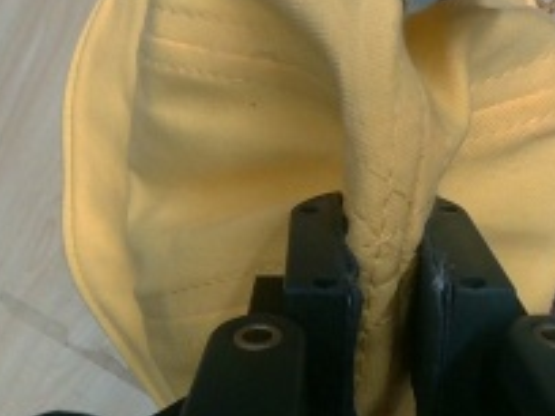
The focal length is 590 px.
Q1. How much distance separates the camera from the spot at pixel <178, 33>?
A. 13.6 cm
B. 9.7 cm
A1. A

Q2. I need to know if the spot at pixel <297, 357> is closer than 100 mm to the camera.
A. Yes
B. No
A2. A

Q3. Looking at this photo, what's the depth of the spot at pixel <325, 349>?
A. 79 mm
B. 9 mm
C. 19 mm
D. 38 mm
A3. A

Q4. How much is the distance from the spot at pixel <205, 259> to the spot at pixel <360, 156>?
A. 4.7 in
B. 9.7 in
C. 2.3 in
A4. C

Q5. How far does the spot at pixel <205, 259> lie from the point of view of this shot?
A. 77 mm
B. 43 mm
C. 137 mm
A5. C

